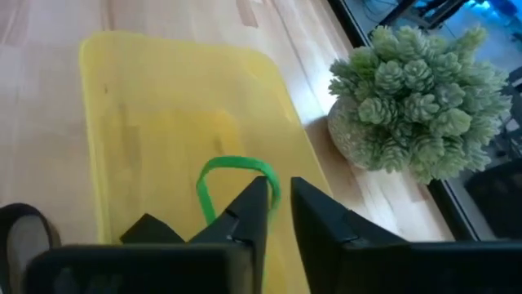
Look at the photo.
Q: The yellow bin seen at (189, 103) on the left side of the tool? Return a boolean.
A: true
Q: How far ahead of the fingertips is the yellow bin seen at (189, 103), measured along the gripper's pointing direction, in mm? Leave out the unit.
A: 118
